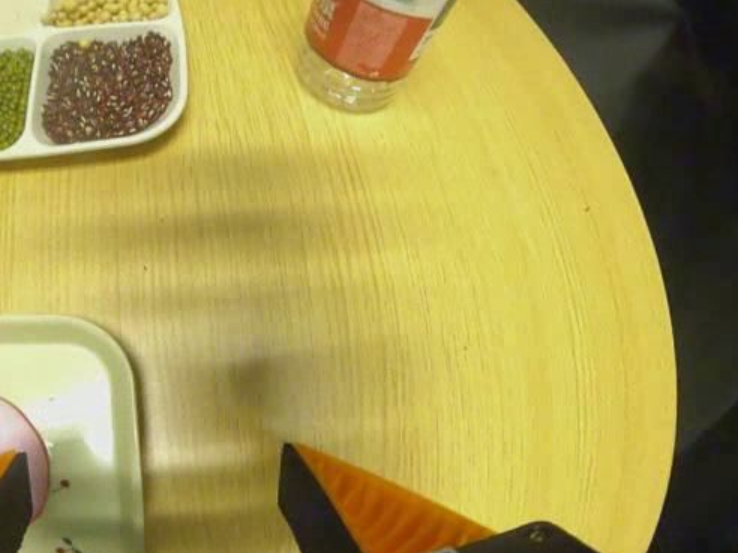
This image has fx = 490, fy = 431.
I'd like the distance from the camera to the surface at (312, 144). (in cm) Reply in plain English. About 22.9 centimeters.
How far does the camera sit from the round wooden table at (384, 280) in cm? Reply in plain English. Maybe 22.1 centimeters.
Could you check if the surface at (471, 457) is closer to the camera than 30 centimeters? yes
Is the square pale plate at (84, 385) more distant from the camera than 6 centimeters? yes
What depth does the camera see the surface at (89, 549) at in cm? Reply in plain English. Roughly 14.1 centimeters.
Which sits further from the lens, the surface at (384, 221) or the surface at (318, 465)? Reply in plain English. The surface at (384, 221) is the farther one.
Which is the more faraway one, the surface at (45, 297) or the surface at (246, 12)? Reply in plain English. It would be the surface at (246, 12).
